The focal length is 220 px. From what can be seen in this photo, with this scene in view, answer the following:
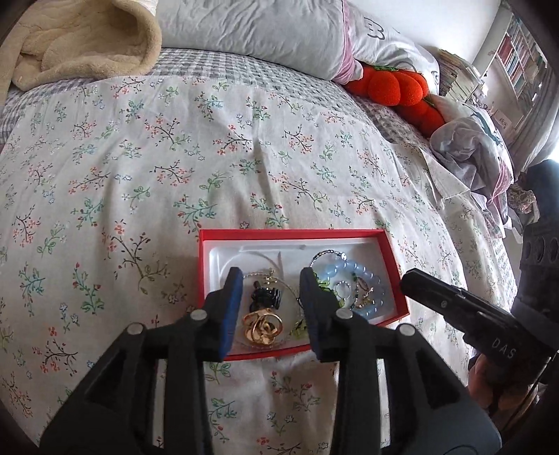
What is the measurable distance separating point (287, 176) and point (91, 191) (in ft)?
0.83

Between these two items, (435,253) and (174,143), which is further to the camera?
(435,253)

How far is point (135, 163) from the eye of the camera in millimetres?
233

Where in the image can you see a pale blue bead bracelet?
(353, 273)

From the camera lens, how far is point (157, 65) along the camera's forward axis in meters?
0.31

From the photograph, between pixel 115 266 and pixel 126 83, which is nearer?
pixel 115 266

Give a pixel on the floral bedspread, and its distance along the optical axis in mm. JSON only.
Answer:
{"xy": [209, 157], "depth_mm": 282}

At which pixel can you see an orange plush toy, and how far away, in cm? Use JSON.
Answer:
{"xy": [394, 87], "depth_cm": 53.4}

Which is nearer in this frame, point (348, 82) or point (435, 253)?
point (435, 253)

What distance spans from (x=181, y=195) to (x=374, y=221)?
26.0 centimetres

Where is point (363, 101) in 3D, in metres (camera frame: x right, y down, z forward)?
(0.329, -0.418, 0.623)

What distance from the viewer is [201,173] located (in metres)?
0.26

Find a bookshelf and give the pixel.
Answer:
(520,59)

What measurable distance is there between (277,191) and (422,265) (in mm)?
262

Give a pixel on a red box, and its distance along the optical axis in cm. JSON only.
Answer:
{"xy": [391, 257], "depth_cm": 18.7}

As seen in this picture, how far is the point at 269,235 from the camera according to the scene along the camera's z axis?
0.17 m

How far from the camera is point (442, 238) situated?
0.33 m

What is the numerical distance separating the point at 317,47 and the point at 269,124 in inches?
14.16

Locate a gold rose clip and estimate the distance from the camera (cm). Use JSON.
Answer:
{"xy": [262, 327], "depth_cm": 12.5}

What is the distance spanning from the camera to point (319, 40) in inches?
16.58

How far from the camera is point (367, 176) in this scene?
37.0 centimetres

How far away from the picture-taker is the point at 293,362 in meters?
0.16

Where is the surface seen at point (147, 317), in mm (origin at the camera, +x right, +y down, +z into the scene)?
(-99, 78, 140)
